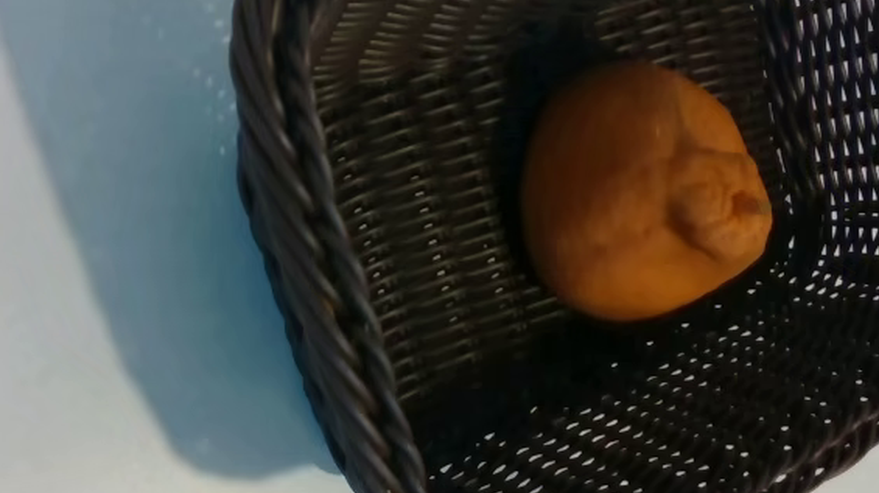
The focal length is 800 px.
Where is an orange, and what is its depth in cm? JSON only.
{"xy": [641, 190], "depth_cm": 25.3}
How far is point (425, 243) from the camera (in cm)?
27.2
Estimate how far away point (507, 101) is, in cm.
27.9
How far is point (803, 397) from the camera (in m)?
0.283
